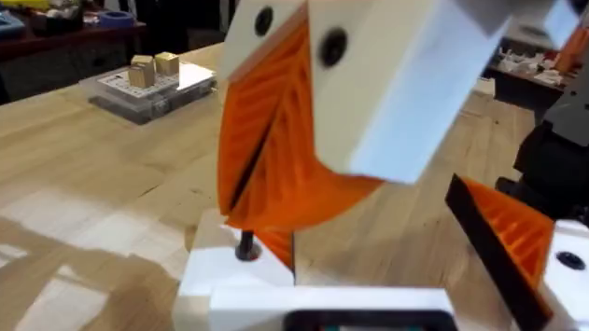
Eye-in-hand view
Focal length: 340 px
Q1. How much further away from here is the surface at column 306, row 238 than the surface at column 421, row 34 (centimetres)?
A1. ~29.7 centimeters

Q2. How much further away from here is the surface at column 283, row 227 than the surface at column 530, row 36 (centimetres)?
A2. ~2.7 centimeters

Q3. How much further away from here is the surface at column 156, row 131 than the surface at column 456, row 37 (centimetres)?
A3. ~42.9 centimeters

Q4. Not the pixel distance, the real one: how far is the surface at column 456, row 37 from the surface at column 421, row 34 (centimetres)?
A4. ~1.1 centimeters

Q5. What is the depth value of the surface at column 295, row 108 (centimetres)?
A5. ~12.5 centimeters

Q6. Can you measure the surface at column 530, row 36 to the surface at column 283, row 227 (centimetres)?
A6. ~9.3 centimeters

